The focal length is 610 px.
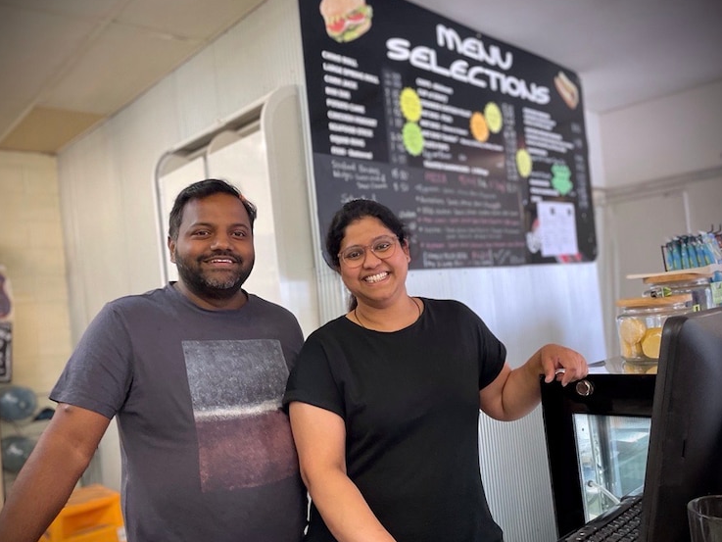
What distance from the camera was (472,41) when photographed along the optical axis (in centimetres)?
280

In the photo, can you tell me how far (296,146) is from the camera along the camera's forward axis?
209cm

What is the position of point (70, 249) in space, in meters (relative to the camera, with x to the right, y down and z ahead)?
(-1.81, -0.13, 3.76)

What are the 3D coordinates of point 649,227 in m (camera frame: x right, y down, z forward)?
(1.82, -0.27, 3.93)

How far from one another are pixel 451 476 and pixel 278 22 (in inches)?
65.6

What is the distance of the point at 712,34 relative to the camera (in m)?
3.15

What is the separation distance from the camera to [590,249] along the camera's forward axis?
11.0 feet

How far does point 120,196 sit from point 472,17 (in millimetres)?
1964

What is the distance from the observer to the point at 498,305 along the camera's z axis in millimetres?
2651

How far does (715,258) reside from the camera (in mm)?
1858

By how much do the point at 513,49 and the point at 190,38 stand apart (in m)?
1.55

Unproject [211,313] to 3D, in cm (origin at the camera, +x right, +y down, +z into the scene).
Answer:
(-33, 9, 136)

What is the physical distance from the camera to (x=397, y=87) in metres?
2.42

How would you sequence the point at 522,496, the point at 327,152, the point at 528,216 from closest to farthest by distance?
the point at 327,152 → the point at 522,496 → the point at 528,216

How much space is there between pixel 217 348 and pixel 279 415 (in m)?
0.20

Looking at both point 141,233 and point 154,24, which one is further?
point 141,233

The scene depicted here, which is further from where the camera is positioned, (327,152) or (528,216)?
(528,216)

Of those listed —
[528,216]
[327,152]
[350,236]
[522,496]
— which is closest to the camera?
[350,236]

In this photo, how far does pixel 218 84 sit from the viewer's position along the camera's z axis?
2499mm

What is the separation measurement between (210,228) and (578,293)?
236 cm

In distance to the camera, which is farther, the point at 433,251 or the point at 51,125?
the point at 51,125

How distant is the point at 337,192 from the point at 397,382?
3.28ft

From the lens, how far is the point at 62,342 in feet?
12.3
